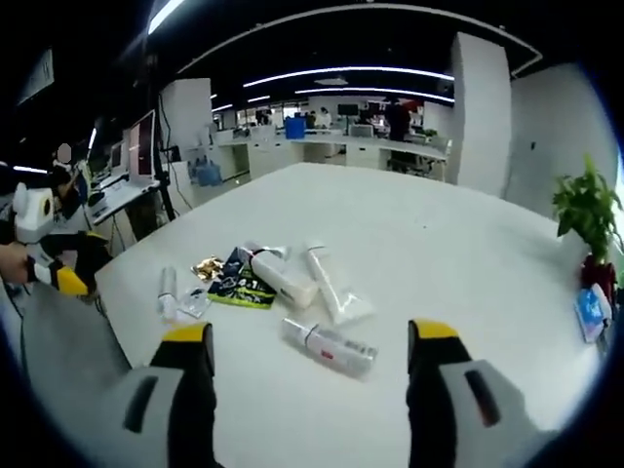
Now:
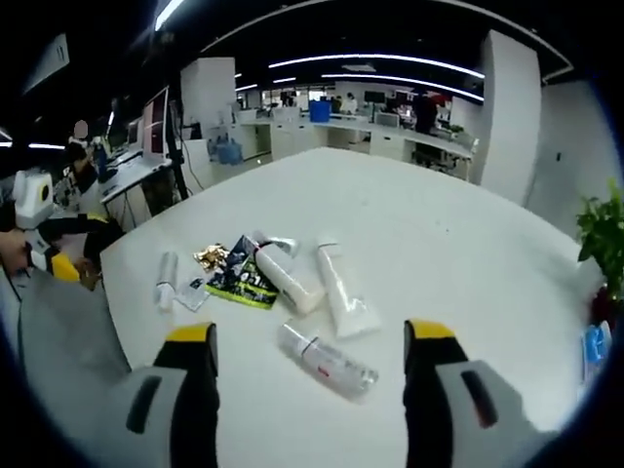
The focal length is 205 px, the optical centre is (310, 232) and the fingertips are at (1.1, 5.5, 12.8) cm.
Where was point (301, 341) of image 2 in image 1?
[302, 331]
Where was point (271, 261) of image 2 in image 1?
[266, 265]
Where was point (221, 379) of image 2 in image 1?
[218, 378]
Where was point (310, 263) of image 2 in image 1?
[301, 265]
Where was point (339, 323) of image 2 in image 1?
[335, 313]
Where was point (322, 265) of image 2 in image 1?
[312, 265]
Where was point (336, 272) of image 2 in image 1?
[324, 270]
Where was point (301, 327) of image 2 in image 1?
[301, 319]
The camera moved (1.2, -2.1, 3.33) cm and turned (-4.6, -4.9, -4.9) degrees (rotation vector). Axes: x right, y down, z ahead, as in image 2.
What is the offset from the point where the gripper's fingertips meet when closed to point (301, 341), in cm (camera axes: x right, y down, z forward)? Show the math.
Same point in image 1: (302, 331)
Lens distortion: too large to triangulate
Estimated depth: about 19.8 cm
Right of the camera: about -0.9 cm
Down from the camera: about 11.7 cm
From the fingertips = (right, down, depth) - fingertips = (-0.9, 11.7, 19.8) - (1.1, 5.5, 12.8) = (-2.0, 6.2, 7.0) cm
If I closed now, would that point be between the fingertips? no
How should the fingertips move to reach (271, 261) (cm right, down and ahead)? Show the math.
Same point in image 1: (266, 265)
Lens distortion: small
Corrected for the turn = (266, 265) rotated by (4.6, 4.9, 4.9) degrees = (282, 245)
Parallax in y = 245 - 261 = -16 px
Pixels from centre = 245 - 232 = 13 px
Depth = (focal length * move down - pixels from centre * move ahead) / parallax = (205 * (-2.1) - 13 * 3.33) / (-16) = (-430.5 - 43.29) / (-16) = -473.79 / (-16) = 29.6 cm
Right of the camera = (x - centre x) * depth / focal length = (271 - 310) * 29.6 / 205 = -5.6 cm
Down from the camera = (y - centre y) * depth / focal length = (261 - 232) * 29.6 / 205 = 4.2 cm
From the fingertips = (right, down, depth) - fingertips = (-5.6, 4.2, 29.6) - (1.1, 5.5, 12.8) = (-6.7, -1.3, 16.8) cm
If I closed now, would that point be between the fingertips? no
